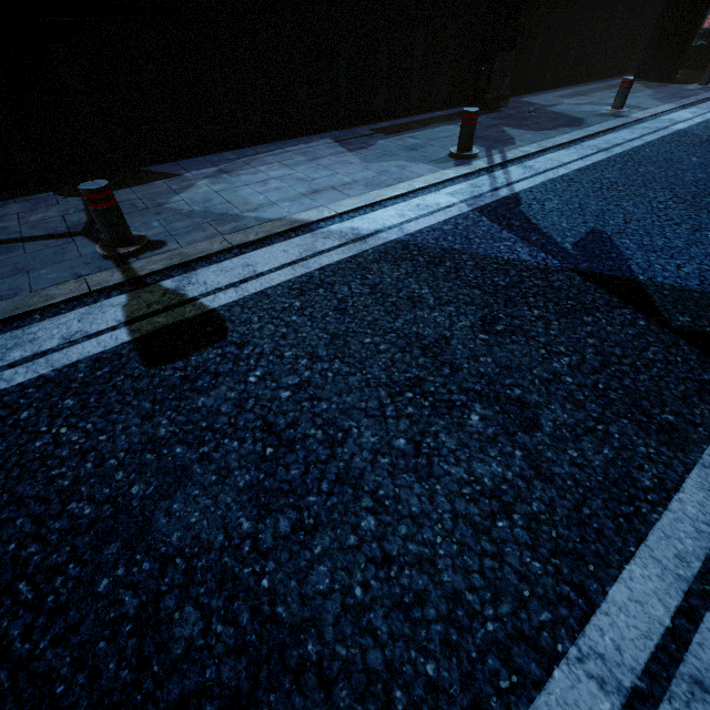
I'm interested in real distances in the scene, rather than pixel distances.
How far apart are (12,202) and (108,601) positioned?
5.31 m

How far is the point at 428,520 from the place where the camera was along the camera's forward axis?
1.59 metres

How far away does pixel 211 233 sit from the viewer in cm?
372

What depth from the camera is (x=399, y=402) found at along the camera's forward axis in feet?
6.82

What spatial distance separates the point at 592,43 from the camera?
1011 centimetres

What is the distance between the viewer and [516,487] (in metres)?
1.70

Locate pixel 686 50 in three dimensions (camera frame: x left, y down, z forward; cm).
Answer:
(-936, -861, 1004)

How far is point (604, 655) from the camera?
1.25m

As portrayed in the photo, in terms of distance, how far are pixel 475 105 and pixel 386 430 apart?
28.8 feet

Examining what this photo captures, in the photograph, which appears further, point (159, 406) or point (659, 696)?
point (159, 406)

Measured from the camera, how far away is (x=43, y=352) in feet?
7.97

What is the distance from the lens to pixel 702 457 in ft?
5.90

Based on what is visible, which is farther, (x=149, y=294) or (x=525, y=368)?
(x=149, y=294)

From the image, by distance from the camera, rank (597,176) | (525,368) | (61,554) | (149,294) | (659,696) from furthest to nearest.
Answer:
(597,176) → (149,294) → (525,368) → (61,554) → (659,696)

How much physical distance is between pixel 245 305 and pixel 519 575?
2406 millimetres

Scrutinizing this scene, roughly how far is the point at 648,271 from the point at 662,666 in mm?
2975

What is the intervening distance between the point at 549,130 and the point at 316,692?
8583mm

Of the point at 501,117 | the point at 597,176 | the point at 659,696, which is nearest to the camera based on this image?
the point at 659,696

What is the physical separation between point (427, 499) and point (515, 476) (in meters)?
0.46

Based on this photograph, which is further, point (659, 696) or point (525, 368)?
point (525, 368)

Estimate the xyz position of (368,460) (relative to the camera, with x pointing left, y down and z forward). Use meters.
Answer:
(-0.07, 0.54, 1.81)

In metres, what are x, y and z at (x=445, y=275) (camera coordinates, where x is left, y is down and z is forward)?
(-0.78, -0.69, 3.07)

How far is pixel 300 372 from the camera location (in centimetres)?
226
